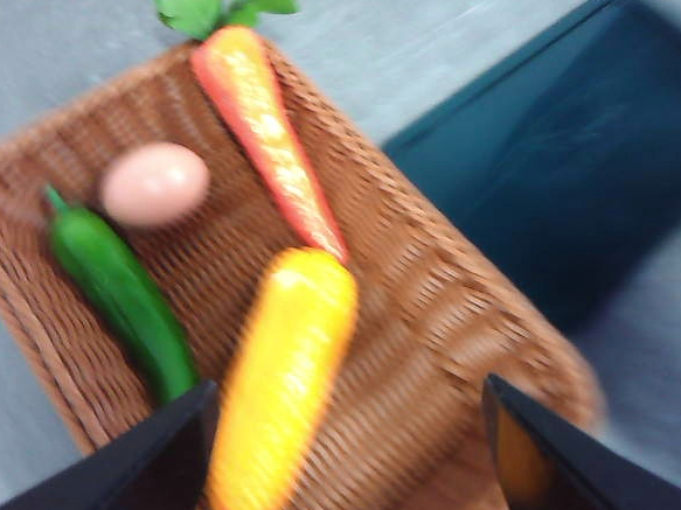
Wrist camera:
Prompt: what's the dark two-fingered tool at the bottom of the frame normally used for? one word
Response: Grasping

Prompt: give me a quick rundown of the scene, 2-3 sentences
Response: A brown wicker basket sits on a grey surface, holding a long yellow corn-like item, an orange-red carrot with green leaves, a long green vegetable and a pinkish egg-shaped item. A dark teal container is next to the basket on the right. Dark gripper fingers show at the bottom of the frame, and the image is somewhat blurry.

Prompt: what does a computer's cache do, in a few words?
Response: Stores frequently used data for faster access

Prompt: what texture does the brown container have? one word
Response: Woven

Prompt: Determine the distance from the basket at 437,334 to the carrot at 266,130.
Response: Looks like 147 millimeters.

